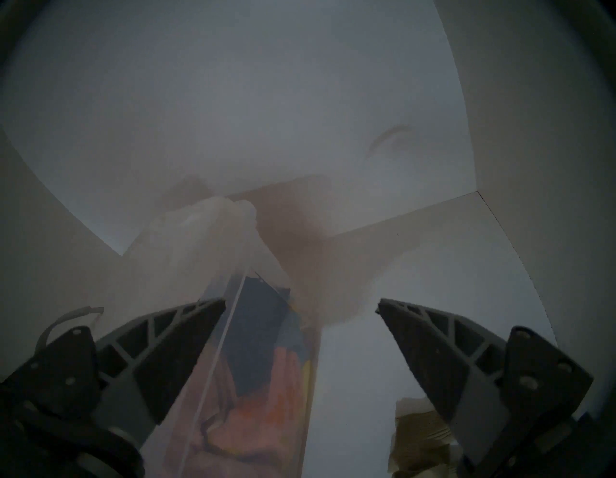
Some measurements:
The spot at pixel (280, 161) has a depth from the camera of 41.5 cm.
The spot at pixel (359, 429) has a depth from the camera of 25.0 cm.
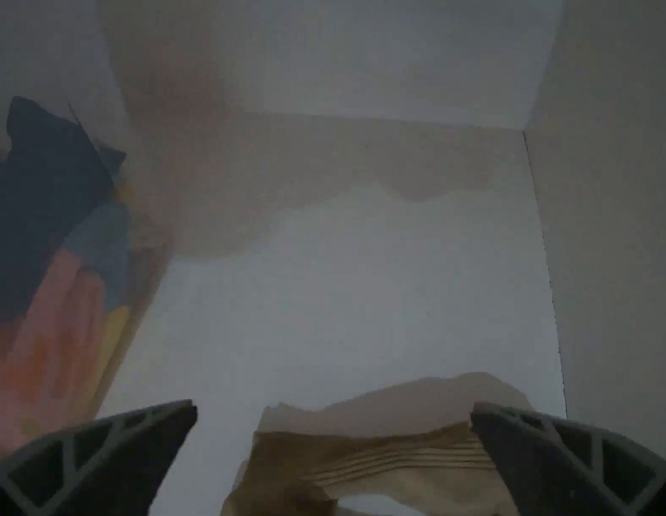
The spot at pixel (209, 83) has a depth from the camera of 44.5 cm.
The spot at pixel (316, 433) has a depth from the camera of 25.5 cm.
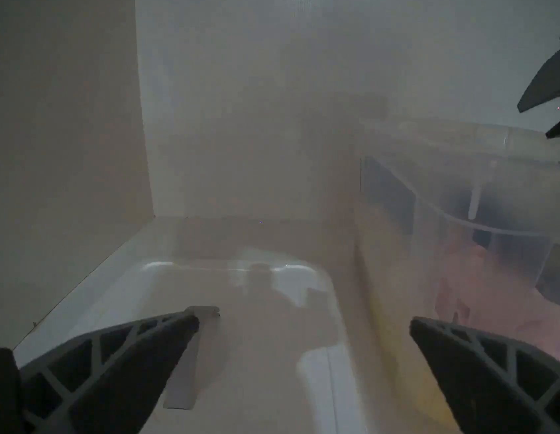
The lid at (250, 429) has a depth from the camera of 23.5 cm.
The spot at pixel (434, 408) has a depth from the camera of 23.3 cm.
